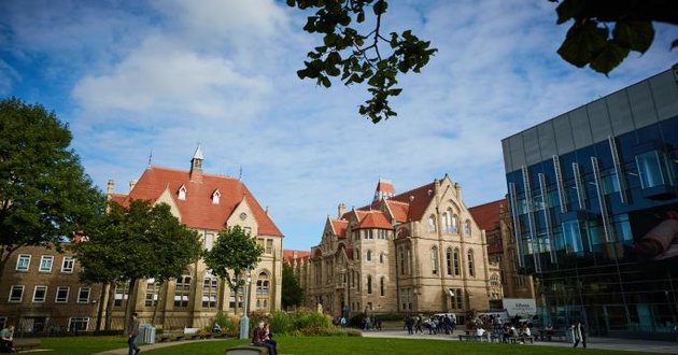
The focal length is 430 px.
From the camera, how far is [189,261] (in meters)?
41.7

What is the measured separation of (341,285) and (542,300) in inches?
1231

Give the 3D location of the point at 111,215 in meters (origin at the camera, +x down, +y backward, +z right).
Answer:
(3.34, -37.62, -19.92)

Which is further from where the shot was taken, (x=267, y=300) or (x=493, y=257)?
(x=493, y=257)

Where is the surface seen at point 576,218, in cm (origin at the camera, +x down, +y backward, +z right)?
(342, -3544, 1956)

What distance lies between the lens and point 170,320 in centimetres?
5094

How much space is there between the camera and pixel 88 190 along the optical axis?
107ft

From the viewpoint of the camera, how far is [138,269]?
119ft

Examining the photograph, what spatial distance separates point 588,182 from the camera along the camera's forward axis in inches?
1375

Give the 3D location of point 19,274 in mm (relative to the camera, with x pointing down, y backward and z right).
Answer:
(10564, -46625, -34609)

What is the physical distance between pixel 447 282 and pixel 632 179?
32.3 metres

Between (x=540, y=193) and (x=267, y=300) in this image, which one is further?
(x=267, y=300)

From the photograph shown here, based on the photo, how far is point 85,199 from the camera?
31625mm

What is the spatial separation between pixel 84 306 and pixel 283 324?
28.9 meters

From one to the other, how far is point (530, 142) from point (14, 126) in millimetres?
41021

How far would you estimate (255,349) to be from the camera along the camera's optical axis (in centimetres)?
1215

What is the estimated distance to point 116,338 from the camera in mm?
30203

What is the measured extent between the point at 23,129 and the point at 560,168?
4116 cm

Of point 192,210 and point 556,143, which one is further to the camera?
point 192,210

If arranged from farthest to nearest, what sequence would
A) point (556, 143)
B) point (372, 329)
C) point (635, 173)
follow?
point (372, 329) > point (556, 143) > point (635, 173)

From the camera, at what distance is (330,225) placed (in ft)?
235

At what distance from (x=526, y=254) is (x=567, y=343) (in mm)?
12434

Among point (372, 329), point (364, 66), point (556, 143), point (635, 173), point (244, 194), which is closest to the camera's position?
point (364, 66)
